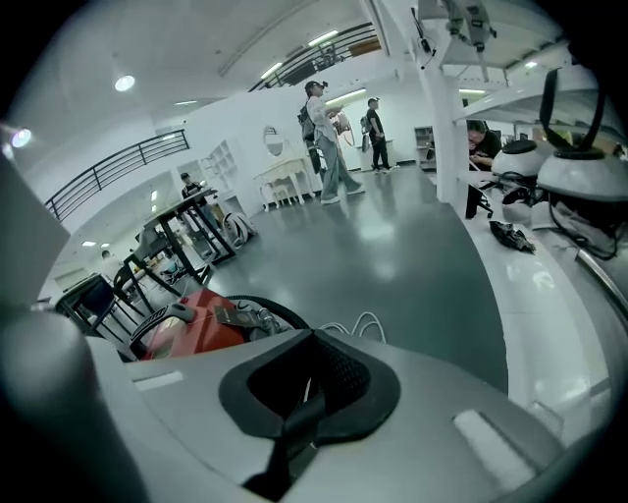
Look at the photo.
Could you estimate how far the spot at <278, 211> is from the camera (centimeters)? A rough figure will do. about 272 centimeters
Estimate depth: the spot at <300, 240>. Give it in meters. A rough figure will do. about 1.33 meters
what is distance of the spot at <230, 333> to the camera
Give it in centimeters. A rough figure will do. about 19 centimeters
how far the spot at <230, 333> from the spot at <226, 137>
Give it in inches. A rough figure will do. about 166 inches
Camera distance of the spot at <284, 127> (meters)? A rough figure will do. about 2.21 meters
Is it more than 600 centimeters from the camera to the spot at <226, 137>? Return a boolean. false
